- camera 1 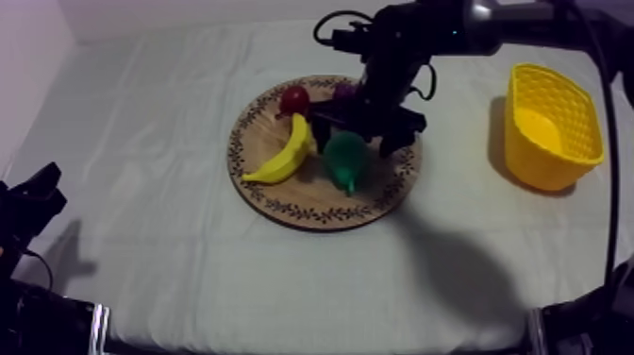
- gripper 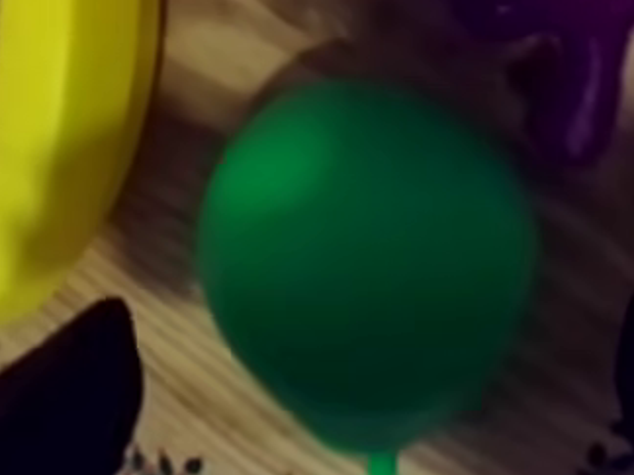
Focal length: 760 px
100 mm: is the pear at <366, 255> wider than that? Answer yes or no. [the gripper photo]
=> No
